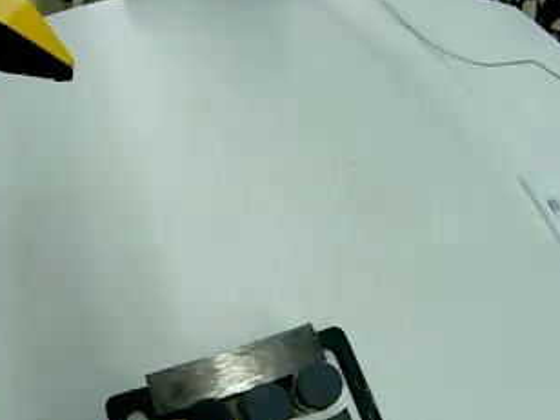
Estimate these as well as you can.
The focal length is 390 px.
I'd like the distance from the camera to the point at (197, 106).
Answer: Roughly 12.4 in.
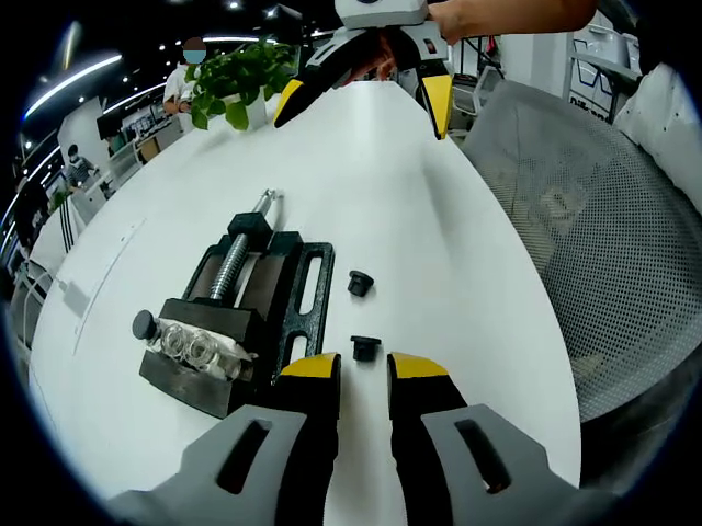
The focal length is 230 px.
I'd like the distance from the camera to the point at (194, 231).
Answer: Roughly 9.5 in.
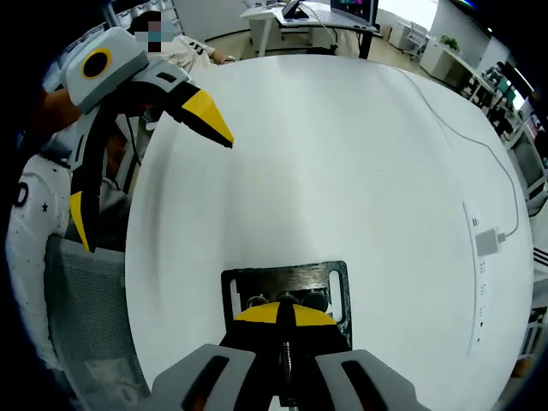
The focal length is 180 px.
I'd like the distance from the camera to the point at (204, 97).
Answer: Roughly 3.7 in.
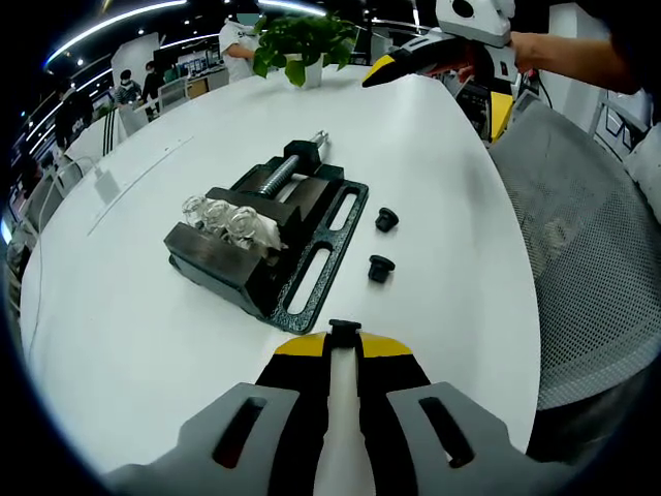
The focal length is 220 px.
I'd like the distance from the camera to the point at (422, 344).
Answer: Roughly 4.7 in.
